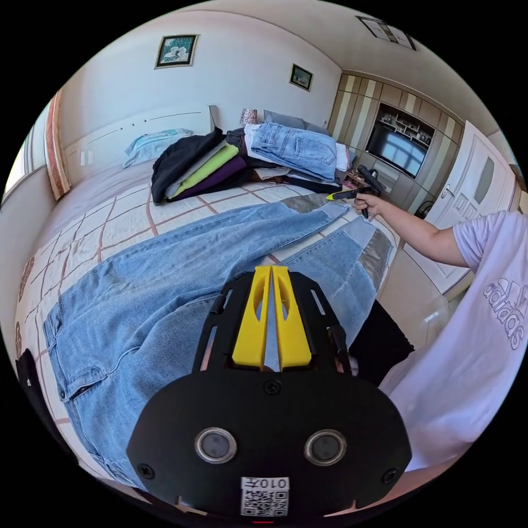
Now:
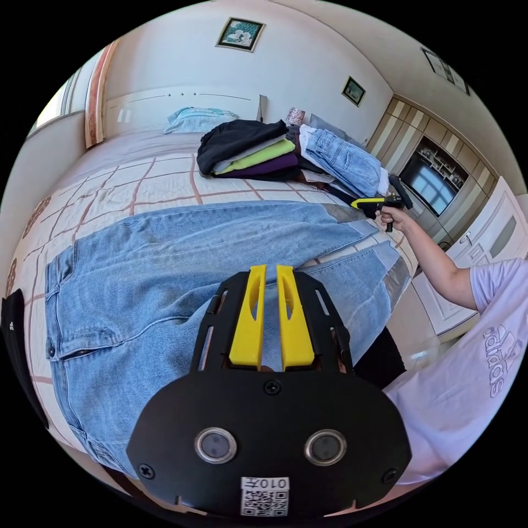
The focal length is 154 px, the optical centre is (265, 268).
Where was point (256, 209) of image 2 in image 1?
[207, 227]
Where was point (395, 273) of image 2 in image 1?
[373, 248]
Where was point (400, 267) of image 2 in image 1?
[379, 240]
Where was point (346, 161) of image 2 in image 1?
[296, 148]
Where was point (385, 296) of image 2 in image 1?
[364, 276]
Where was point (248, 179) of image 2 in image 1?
[201, 194]
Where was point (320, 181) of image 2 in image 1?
[277, 175]
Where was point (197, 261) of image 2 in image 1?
[153, 292]
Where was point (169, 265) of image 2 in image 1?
[128, 302]
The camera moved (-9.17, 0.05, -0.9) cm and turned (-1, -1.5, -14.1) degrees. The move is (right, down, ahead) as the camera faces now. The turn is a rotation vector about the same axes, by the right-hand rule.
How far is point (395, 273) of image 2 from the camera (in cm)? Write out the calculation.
Same point in image 1: (373, 248)
Lens distortion: too large to triangulate
Depth by eye ≈ 45.1 cm
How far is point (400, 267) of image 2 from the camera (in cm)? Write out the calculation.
Same point in image 1: (379, 240)
Lens distortion: too large to triangulate
Depth by eye ≈ 48.6 cm
